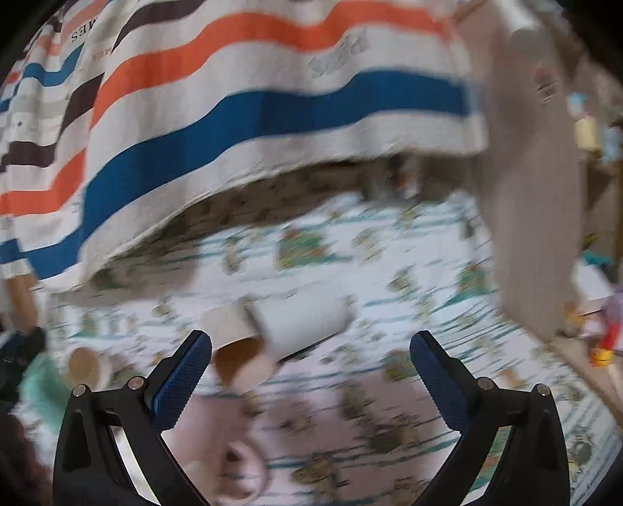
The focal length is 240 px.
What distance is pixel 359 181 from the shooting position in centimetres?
46.8

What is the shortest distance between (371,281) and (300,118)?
10.09 inches

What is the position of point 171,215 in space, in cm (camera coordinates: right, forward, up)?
(-17.8, 26.2, 6.0)

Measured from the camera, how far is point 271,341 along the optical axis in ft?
0.806

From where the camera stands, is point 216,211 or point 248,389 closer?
point 248,389

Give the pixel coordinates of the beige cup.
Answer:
(238, 346)

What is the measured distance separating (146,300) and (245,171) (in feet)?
0.965

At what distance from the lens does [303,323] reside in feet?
0.883

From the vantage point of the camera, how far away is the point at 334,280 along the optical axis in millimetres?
350

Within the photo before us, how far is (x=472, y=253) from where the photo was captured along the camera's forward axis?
1.149 feet

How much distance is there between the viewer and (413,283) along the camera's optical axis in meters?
0.347

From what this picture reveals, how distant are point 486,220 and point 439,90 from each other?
21.7cm

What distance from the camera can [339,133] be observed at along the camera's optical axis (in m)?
0.319

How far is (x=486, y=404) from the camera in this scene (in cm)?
4.9

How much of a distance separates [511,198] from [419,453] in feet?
1.097

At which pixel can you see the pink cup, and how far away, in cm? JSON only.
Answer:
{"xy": [230, 448], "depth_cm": 16.3}

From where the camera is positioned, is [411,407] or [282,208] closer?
[411,407]

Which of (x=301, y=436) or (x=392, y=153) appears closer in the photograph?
(x=301, y=436)

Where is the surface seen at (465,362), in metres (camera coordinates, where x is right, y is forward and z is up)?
(0.181, 0.220, -0.117)
